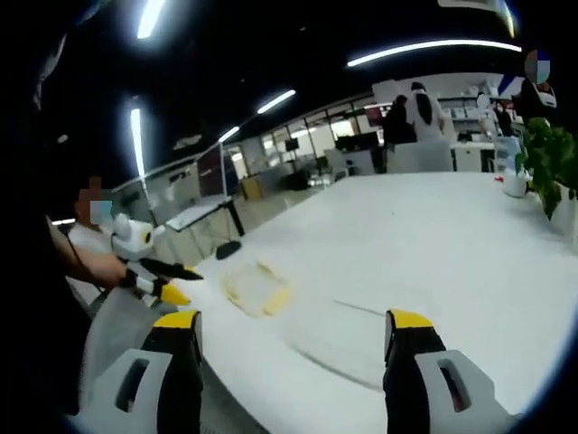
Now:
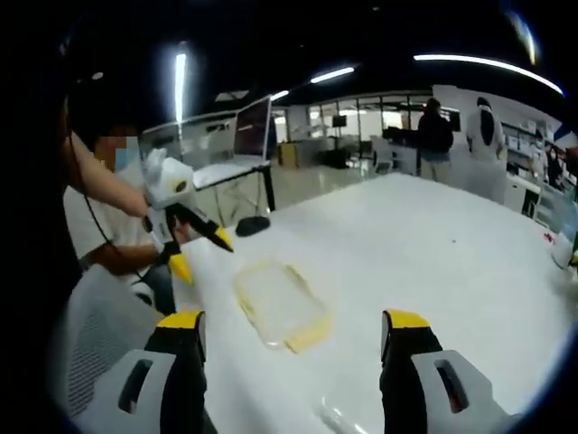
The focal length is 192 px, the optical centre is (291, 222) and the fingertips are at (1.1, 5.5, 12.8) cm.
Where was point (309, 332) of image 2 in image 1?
[279, 300]
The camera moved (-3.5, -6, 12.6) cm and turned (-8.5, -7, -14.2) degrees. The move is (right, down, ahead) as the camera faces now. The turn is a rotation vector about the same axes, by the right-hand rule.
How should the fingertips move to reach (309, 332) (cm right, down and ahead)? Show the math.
Same point in image 1: (279, 300)
Lens distortion: too large to triangulate
Estimated depth ≈ 23.3 cm
Right of the camera ≈ 2.5 cm
Down from the camera ≈ 15.2 cm
From the fingertips = (right, down, depth) - fingertips = (2.5, 15.2, 23.3) - (1.1, 5.5, 12.8) = (1.4, 9.7, 10.5) cm
Would closing now pinch that exact spot? no
